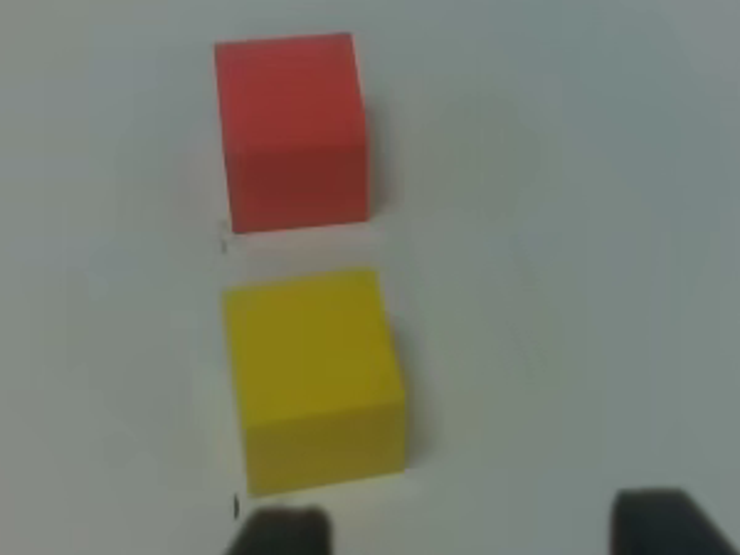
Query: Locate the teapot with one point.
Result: Not in this picture
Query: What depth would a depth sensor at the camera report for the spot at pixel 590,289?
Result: 438mm
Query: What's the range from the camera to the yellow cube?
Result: 371mm
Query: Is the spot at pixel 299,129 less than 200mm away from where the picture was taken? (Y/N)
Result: N
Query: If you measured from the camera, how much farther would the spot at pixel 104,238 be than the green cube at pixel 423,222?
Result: Not in the image
